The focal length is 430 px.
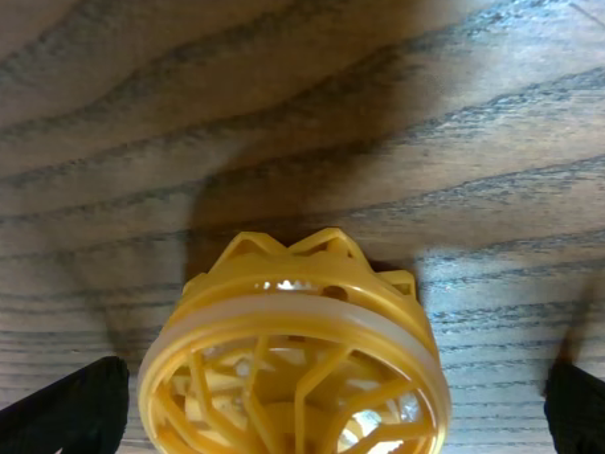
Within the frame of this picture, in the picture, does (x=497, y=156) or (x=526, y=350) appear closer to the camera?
(x=497, y=156)

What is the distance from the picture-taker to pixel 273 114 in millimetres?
69

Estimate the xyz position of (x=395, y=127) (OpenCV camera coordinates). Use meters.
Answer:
(0.015, -0.016, 0.067)

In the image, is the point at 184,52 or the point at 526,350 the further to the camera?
the point at 526,350

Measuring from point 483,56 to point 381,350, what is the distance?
0.045 metres

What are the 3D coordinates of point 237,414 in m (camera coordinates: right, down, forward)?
(-0.010, 0.031, 0.071)

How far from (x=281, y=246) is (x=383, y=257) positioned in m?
0.019

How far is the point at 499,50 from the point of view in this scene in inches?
2.34

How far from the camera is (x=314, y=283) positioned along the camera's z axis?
68 millimetres

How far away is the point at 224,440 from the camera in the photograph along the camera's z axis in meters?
0.074

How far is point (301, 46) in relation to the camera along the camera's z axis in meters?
0.063

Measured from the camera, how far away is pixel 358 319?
63 mm

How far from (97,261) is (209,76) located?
45 mm

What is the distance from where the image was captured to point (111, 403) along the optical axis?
0.092m

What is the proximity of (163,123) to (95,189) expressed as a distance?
1.9 centimetres

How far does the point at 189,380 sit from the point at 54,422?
24 mm

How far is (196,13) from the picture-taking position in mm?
63

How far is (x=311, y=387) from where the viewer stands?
64 mm

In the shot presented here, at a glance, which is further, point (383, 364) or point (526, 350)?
point (526, 350)

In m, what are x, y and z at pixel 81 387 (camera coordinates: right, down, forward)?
(-0.040, 0.029, 0.081)
